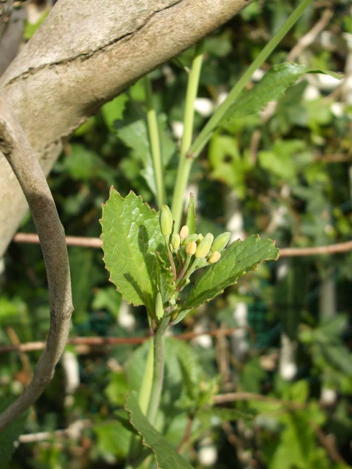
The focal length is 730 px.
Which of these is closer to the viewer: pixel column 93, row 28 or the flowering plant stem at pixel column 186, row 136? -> pixel column 93, row 28
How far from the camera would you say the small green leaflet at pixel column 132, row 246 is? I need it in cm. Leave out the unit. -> 22.7
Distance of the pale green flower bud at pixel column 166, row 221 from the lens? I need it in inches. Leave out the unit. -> 8.6
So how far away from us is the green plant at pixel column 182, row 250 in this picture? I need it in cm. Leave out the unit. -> 22.2
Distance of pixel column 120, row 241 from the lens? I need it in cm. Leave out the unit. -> 22.4
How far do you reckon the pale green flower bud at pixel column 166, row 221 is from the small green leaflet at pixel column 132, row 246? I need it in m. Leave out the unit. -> 0.017
